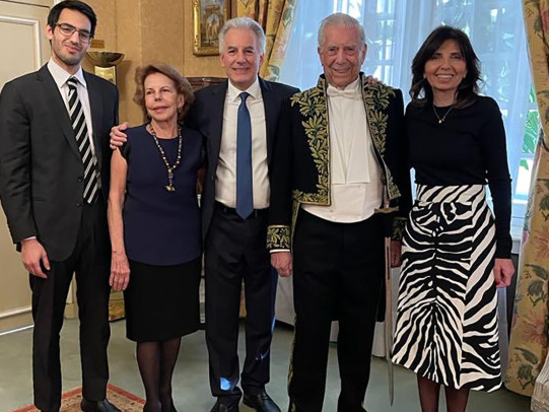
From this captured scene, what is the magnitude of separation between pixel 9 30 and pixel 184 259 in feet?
6.57

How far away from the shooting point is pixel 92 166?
2.26 m

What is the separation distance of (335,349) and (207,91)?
168cm

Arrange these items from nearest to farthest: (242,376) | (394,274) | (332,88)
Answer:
(332,88) → (242,376) → (394,274)

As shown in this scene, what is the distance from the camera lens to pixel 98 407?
2480 millimetres

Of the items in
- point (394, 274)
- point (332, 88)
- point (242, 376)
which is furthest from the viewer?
point (394, 274)

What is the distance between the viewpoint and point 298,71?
3531 mm

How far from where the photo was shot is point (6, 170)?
2115mm

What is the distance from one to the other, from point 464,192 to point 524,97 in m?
1.02

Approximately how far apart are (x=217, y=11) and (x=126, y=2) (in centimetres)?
58

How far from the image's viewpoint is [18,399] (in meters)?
2.69

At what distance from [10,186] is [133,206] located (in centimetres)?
43

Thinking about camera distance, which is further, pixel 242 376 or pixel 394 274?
pixel 394 274

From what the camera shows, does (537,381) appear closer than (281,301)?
Yes

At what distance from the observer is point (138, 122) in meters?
3.99

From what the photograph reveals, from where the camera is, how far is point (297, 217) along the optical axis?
2142 millimetres

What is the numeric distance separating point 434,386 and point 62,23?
1848 millimetres

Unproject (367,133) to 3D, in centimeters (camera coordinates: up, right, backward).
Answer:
(25, 32, -209)

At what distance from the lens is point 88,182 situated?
2.24m

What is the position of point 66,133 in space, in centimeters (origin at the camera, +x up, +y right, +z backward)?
(26, -76, -218)

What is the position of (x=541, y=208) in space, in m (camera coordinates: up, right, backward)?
(-0.01, 1.11, -2.54)

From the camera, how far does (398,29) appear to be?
3.07m
